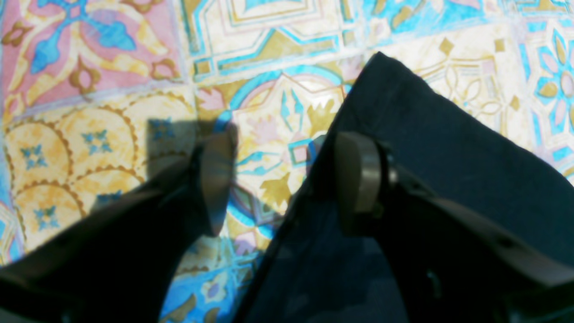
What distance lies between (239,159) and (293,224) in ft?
0.135

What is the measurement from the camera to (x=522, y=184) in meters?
0.137

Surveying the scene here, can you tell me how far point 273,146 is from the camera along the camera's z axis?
0.119 metres

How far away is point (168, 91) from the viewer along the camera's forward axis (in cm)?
11.1

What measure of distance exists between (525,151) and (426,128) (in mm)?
64

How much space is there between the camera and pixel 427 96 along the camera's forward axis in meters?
0.129

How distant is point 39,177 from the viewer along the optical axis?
105mm

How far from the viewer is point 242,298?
4.72 inches

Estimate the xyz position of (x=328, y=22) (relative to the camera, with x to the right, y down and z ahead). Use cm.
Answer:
(1.8, -7.0, 12.0)

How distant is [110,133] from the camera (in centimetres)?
10.9

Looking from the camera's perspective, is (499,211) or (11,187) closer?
(11,187)

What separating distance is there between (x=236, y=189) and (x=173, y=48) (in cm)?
7.1

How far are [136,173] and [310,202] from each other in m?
0.082

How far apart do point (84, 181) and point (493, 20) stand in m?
0.222

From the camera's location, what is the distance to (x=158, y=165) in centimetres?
11.2

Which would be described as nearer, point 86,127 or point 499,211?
point 86,127

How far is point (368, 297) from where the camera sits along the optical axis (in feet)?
0.415

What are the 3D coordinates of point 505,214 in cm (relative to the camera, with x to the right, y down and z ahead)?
(12.1, 2.8, 13.6)

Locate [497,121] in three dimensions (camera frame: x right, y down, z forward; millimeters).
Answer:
(115, -23, 135)

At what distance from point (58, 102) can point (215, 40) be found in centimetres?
7.4
